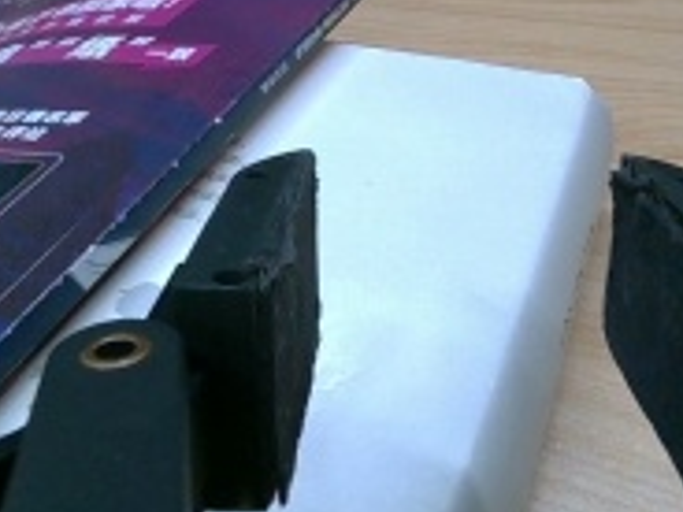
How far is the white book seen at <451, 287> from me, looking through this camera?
roughly 15.2cm
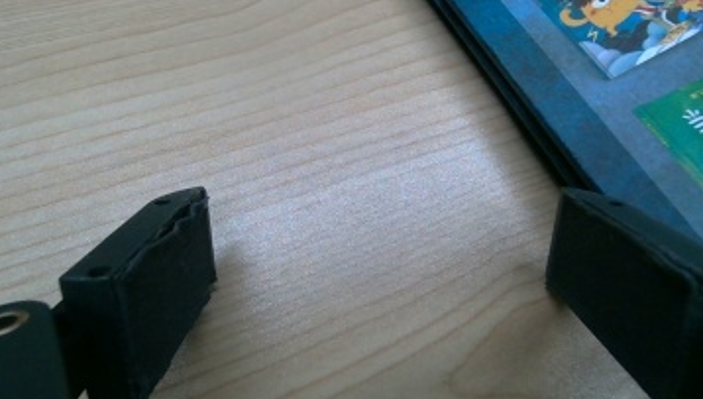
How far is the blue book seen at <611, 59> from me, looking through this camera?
roughly 11.2cm
